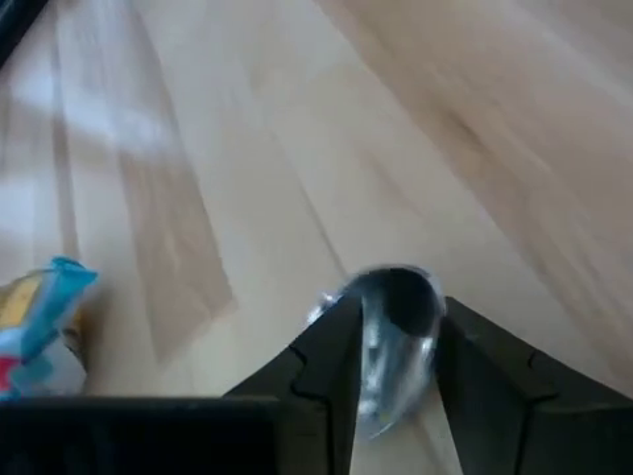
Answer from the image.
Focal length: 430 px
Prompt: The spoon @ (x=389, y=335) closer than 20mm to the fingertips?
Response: Yes

